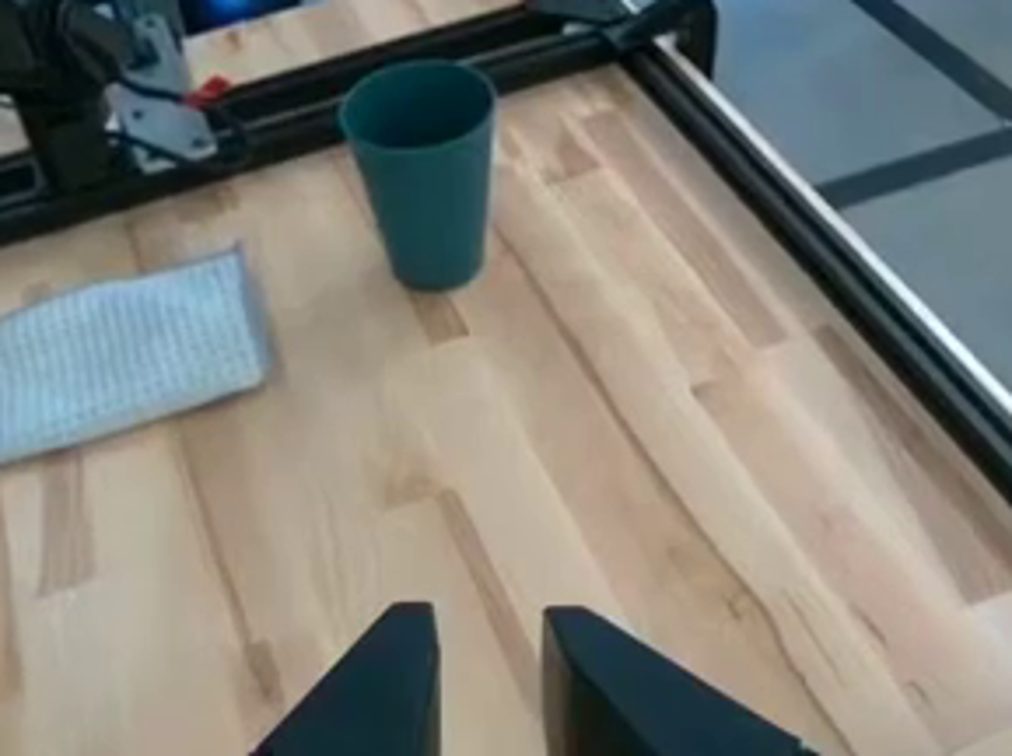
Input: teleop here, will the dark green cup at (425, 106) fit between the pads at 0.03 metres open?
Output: No
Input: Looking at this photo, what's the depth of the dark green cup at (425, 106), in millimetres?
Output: 615 millimetres
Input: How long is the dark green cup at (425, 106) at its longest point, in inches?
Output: 4.8 inches
